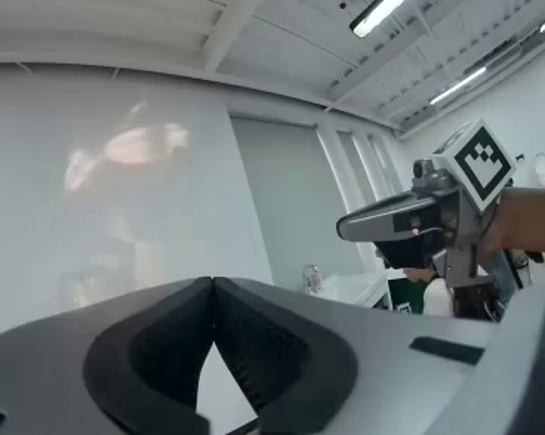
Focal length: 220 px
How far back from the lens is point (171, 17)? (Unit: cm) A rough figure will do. 98 cm
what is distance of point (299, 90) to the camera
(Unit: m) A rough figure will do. 2.21 m
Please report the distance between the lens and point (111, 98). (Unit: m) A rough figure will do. 1.07 m
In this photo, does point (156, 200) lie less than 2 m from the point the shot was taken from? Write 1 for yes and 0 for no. 1
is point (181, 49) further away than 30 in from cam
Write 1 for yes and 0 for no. 1
